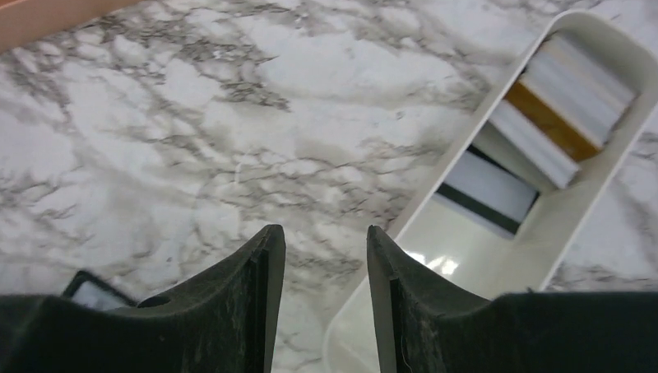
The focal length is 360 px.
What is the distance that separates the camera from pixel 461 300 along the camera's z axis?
7.0 cm

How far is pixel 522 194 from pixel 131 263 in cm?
35.1

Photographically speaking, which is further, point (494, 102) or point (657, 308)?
point (494, 102)

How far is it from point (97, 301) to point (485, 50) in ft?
1.388

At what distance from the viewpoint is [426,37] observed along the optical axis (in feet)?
1.158

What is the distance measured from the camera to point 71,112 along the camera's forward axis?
13.04 inches

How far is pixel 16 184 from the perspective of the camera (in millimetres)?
318

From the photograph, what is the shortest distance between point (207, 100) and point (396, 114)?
17.7cm

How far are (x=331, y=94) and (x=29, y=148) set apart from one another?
0.279 meters

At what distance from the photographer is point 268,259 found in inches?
4.58

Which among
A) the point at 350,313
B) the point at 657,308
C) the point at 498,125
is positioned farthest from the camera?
the point at 350,313

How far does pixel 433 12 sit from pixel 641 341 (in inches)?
15.25

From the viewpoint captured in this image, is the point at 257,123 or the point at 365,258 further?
the point at 257,123

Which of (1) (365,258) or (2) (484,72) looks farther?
(2) (484,72)

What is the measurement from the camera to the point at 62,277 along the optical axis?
305mm

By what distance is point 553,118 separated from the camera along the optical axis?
282 millimetres

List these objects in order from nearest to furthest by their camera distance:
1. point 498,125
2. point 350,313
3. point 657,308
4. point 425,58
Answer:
point 657,308 < point 498,125 < point 350,313 < point 425,58

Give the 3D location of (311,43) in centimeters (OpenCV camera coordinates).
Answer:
(-1.7, -14.0, 34.9)

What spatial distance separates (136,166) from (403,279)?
30.7 cm

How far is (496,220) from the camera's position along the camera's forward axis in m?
0.316

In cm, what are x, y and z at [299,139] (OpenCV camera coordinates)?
(-2.7, -4.3, 33.1)

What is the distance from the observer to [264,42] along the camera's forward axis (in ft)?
1.143

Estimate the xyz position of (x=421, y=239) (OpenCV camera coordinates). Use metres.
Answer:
(0.082, 0.047, 0.315)
